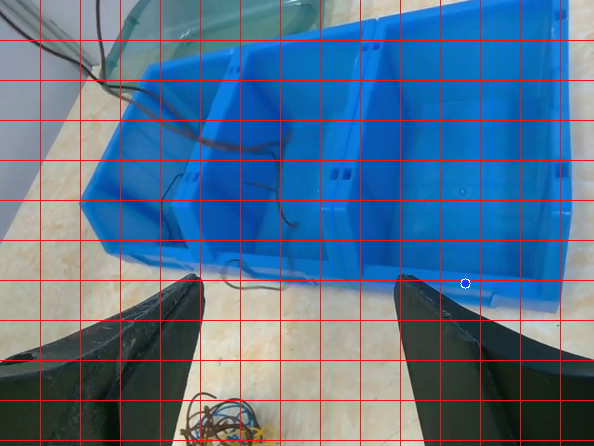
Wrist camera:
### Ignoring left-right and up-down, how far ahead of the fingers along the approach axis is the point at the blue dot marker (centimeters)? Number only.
7.5

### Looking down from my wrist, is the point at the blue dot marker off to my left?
no

